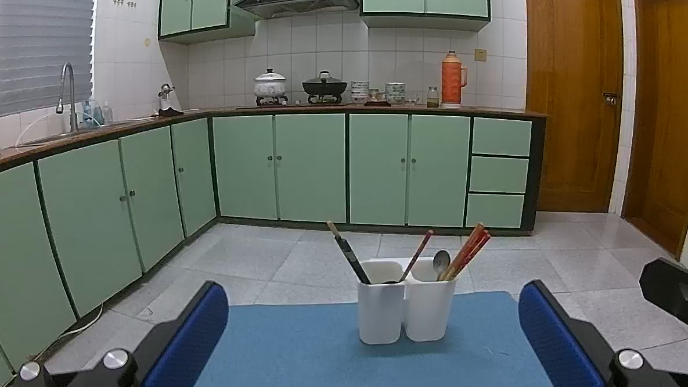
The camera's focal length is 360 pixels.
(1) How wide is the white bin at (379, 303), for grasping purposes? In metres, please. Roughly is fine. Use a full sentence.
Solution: Measured across, the white bin at (379, 303) comes to 0.07 metres.
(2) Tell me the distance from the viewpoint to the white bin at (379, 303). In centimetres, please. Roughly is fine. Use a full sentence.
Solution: Measured from the camera, the white bin at (379, 303) is 50 centimetres away.
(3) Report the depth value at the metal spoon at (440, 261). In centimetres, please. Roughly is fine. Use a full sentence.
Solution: From where the picture was taken, the metal spoon at (440, 261) is about 56 centimetres away.
